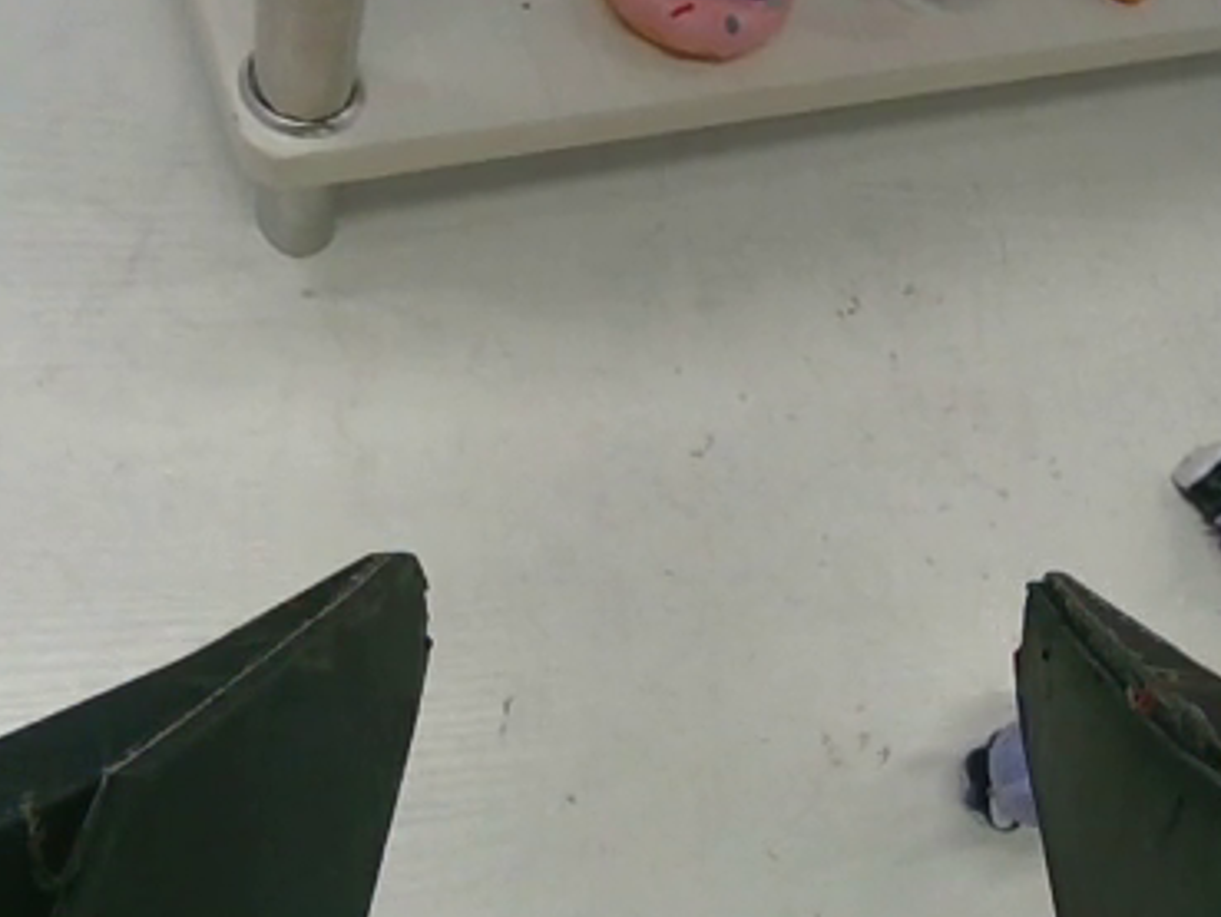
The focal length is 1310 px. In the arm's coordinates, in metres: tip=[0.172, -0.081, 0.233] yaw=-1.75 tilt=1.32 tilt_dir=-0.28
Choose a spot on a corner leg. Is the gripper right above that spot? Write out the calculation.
Corner leg: pixel (292, 216)
Spot straight below the gripper: (447, 828)
Offset right in the picture ≈ -0.063 m
Offset up in the picture ≈ 0.159 m
Picture right, in the arm's axes = (cos(yaw), sin(yaw)) = (cos(-1.75), sin(-1.75)) = (-0.178, -0.984)
Picture up, in the arm's axes = (-sin(yaw), cos(yaw)) = (0.984, -0.178)
Move = offset right × picture right + offset up × picture up = -0.063 × (-0.178, -0.984) + 0.159 × (0.984, -0.178) = (0.168, 0.034) m
New position = tip + move = (0.172, -0.081) + (0.168, 0.034) = (0.340, -0.047) m
Length of the move = √(0.168² + 0.034²) = 0.171 m
Lined up (within 0.02 m)? 0.171 ≥ 0.02, so no
